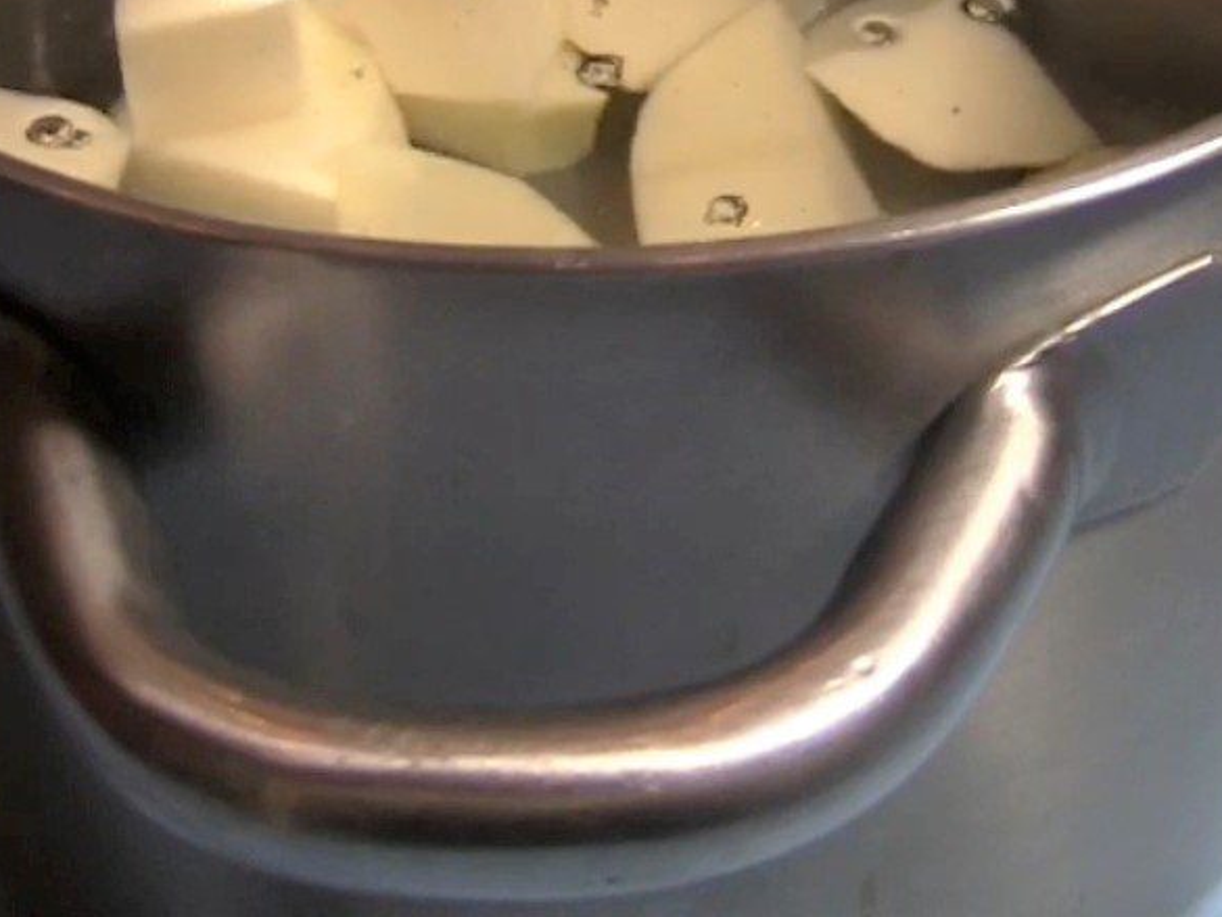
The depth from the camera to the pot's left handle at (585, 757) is 32 cm.
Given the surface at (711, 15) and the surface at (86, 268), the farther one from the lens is the surface at (711, 15).
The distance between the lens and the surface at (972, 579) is 34 cm.
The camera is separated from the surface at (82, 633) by 33 cm.
